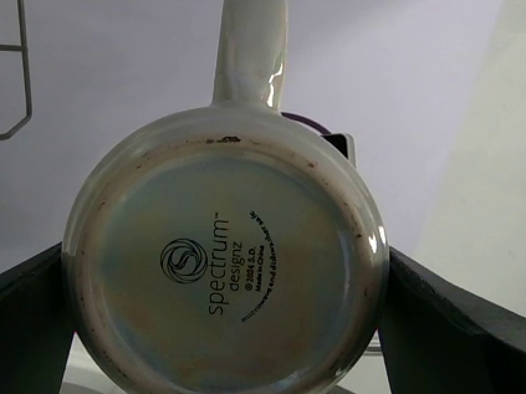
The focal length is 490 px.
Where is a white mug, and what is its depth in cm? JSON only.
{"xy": [226, 247], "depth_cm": 11.4}
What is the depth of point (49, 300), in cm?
12.0
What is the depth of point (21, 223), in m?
0.820
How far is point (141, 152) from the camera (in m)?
0.110
